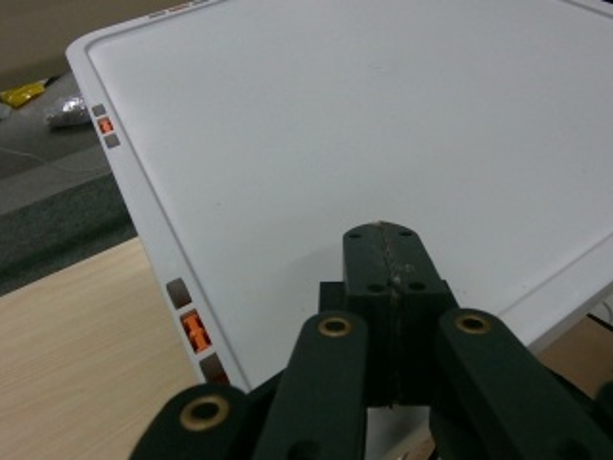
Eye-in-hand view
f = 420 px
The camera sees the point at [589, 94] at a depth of 15.6 cm.
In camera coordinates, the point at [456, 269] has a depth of 9.8 cm.
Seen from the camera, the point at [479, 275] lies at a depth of 9.5 cm.
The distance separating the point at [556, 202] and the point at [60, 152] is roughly 180.6 cm.
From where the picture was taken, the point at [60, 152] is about 160.8 cm away.
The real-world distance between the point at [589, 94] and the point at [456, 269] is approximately 11.6 cm.
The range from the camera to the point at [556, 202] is 11.0 cm.
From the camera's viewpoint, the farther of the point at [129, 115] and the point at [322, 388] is the point at [129, 115].
